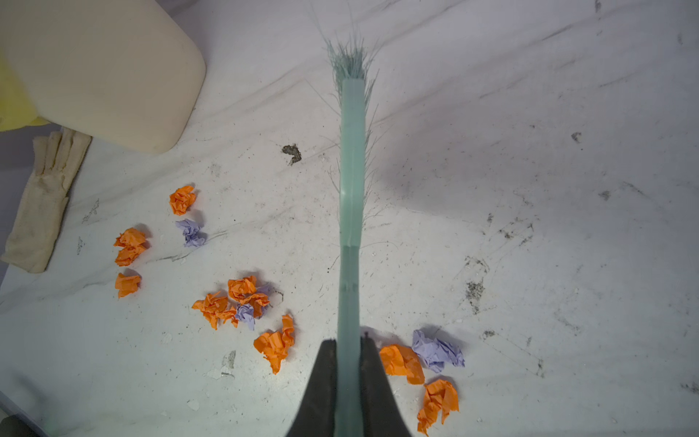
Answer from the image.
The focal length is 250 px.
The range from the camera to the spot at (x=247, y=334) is 29 cm.
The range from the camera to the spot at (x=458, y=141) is 26 cm.
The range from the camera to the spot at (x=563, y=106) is 24 cm.
